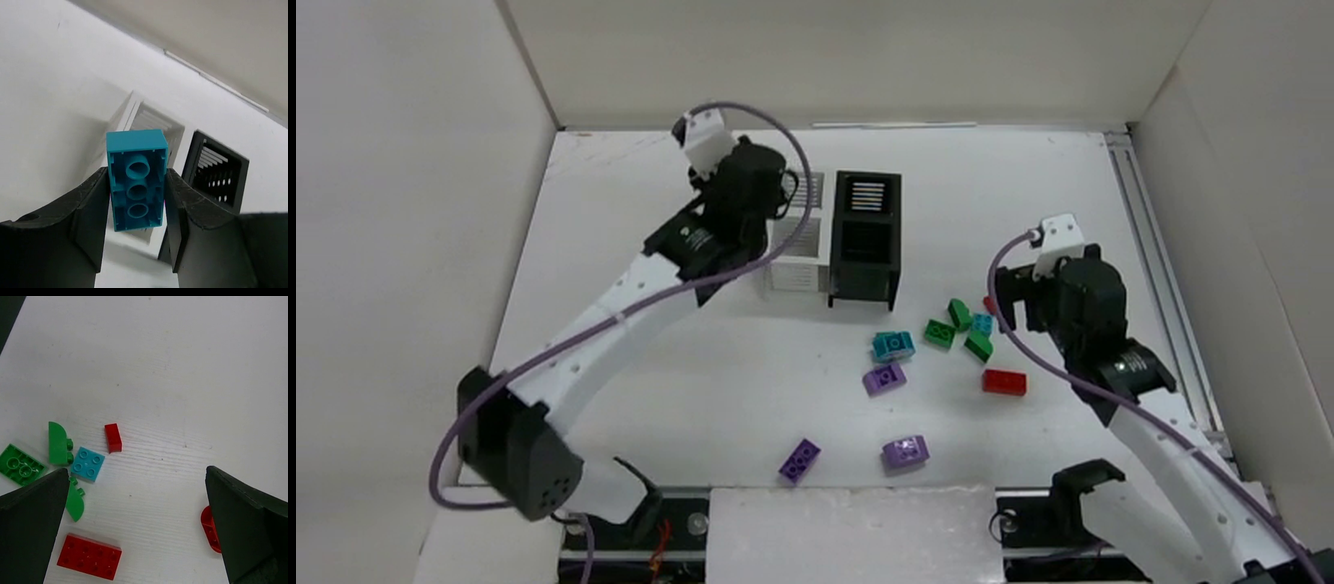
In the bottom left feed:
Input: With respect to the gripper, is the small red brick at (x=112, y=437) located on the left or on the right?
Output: left
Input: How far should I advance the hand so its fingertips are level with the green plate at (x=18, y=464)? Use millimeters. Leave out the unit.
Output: 69
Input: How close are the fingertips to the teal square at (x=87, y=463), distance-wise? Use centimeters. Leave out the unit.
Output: 13.8
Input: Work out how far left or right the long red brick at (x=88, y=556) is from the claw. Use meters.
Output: 0.055 to the left
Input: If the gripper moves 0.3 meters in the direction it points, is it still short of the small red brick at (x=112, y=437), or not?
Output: No.
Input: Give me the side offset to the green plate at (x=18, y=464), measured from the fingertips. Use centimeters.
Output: 13.6 to the left
